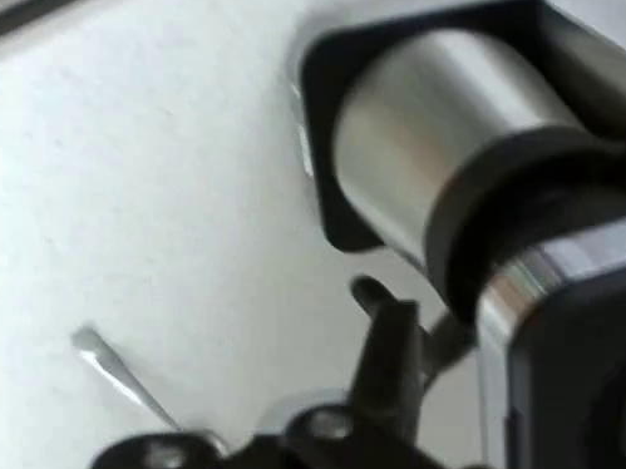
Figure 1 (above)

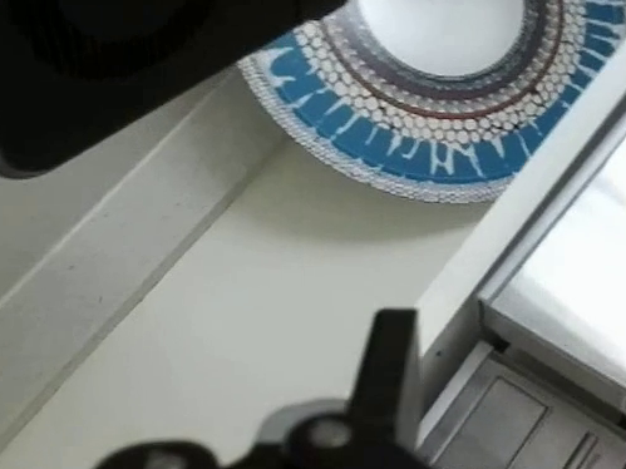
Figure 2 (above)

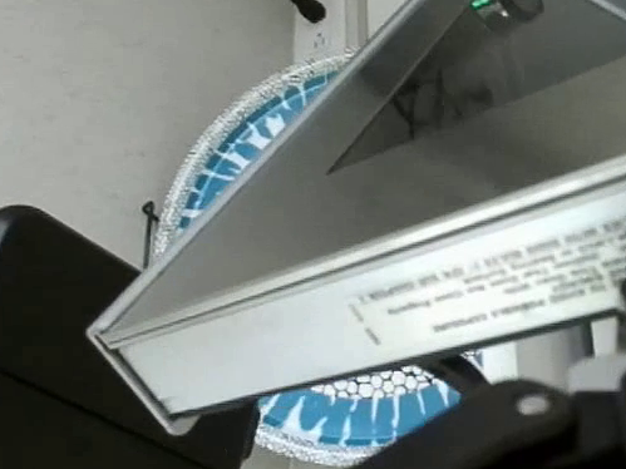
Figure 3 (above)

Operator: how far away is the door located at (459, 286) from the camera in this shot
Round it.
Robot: The distance from the camera to the door located at (459, 286) comes out to 17 cm.
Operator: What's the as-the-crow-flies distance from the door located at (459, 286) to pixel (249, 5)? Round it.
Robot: Measured point to point, the door located at (459, 286) and pixel (249, 5) are 100 cm apart.
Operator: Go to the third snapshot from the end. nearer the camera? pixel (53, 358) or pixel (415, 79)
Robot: Between pixel (53, 358) and pixel (415, 79), the one more in the foreground is pixel (415, 79).
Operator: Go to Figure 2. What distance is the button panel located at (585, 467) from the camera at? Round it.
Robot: The button panel located at (585, 467) is at a depth of 38 cm.
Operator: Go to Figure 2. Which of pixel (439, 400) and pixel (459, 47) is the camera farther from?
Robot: Ranking pixel (439, 400) and pixel (459, 47) by depth, the farther comes out as pixel (459, 47).
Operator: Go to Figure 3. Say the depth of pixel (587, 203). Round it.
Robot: Looking through the camera, pixel (587, 203) is about 15 cm away.
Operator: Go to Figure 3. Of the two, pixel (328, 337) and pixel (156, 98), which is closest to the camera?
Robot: Comparing pixel (328, 337) and pixel (156, 98), the smaller distance from the camera belongs to pixel (328, 337).
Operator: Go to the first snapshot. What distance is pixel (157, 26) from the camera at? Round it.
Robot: The camera sees pixel (157, 26) at a depth of 58 cm.
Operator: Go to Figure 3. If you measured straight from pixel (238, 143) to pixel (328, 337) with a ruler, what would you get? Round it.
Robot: distance from pixel (238, 143) to pixel (328, 337) is roughly 78 cm
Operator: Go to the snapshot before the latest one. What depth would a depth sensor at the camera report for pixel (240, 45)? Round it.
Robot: The photo places pixel (240, 45) at a depth of 49 cm.
